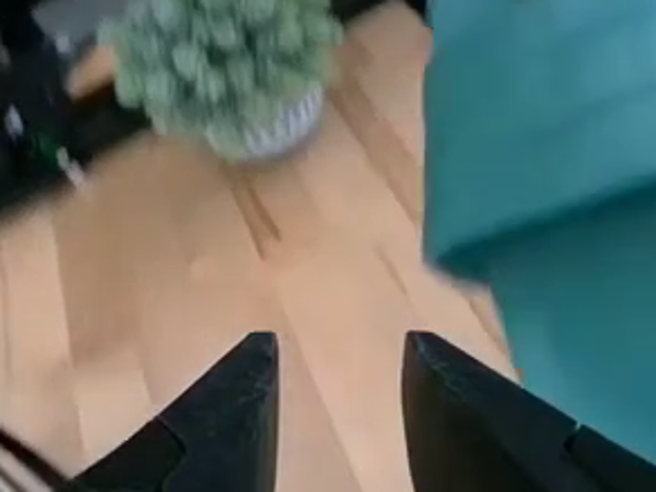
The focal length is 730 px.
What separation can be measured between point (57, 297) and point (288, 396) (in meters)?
0.212

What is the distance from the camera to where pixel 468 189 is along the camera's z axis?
22.0 centimetres

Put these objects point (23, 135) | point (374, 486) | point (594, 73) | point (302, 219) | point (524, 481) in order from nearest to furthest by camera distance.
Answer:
point (524, 481), point (594, 73), point (374, 486), point (302, 219), point (23, 135)

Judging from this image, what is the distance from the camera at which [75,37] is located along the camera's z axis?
2.468 feet

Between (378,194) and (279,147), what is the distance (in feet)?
0.273

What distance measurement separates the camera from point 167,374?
0.447 meters

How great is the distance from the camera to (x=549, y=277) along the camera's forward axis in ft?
0.734

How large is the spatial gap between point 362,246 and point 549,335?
0.239m

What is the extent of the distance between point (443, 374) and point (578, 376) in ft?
0.509

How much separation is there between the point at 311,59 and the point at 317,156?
0.080 metres

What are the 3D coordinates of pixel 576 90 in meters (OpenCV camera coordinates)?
(0.068, -0.043, 0.207)

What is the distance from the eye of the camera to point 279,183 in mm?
522

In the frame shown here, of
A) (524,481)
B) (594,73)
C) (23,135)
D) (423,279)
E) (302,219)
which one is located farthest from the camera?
(23,135)

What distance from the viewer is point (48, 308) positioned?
0.517m

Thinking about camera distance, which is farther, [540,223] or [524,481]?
[540,223]

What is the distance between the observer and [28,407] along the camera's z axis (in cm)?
46.4

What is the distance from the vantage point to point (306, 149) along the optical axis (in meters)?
0.536

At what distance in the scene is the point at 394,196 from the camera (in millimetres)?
481

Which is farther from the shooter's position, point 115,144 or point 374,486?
point 115,144

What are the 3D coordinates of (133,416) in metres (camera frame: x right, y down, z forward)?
(-0.118, 0.103, 0.434)

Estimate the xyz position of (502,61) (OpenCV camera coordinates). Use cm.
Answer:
(5.2, -5.6, 22.4)

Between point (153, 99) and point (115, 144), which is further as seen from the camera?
point (115, 144)

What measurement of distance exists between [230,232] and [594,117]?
33.7 cm
